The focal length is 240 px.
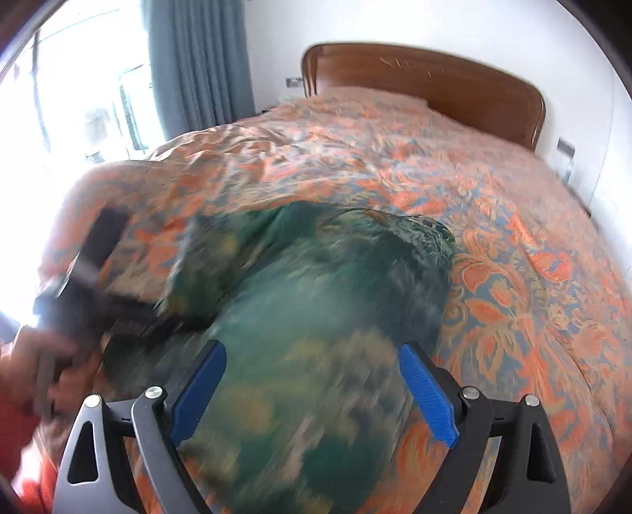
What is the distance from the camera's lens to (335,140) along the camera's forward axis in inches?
29.45

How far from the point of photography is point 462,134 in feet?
3.430

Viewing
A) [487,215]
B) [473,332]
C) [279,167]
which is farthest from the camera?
[279,167]

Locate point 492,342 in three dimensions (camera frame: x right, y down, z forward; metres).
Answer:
(0.205, 0.079, 0.212)

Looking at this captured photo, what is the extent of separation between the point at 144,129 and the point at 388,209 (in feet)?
7.747

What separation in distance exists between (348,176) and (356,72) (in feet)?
5.756

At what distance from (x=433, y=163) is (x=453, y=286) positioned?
1.788ft

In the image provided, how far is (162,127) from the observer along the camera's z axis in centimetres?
144.1

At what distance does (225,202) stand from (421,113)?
1.516m

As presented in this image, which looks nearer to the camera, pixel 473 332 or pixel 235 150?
pixel 473 332

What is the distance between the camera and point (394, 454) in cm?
14.9

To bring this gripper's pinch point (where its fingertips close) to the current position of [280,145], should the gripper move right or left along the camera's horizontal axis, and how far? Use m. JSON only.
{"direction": "left", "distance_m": 0.110}

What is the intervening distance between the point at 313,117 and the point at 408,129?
0.514 metres

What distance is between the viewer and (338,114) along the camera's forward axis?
1185 millimetres

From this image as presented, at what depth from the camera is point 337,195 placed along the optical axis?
1.436 ft

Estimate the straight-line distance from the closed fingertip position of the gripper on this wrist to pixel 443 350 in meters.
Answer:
0.164

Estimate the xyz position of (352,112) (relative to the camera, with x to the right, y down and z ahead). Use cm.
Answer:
(22.8, -96.1, 120.0)

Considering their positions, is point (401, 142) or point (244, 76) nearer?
point (401, 142)

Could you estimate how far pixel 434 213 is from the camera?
39.6cm

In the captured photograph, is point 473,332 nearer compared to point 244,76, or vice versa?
point 473,332

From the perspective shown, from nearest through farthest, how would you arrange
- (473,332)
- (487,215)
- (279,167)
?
(473,332), (487,215), (279,167)

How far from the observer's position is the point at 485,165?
68.9cm

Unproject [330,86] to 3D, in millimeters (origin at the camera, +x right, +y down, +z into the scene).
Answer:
(143, -1628, 1645)

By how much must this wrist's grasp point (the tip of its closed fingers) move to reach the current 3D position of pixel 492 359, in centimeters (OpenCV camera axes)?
(19.4, 5.8, 6.8)

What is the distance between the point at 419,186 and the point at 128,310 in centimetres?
55.5

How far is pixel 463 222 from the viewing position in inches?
14.97

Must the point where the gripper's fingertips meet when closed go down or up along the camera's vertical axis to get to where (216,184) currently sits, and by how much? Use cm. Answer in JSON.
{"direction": "up", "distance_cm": 24.4}
